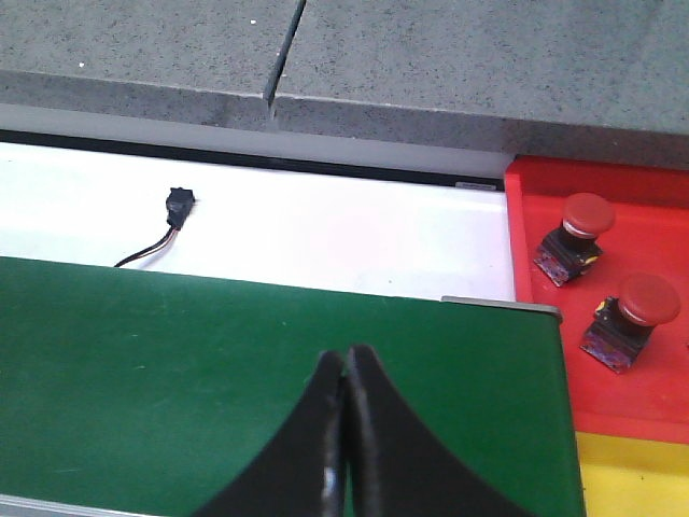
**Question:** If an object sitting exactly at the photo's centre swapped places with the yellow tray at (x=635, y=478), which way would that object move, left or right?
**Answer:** Right.

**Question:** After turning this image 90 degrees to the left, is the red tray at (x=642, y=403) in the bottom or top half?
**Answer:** Top.

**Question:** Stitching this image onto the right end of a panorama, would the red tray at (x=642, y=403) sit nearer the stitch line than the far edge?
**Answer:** No.

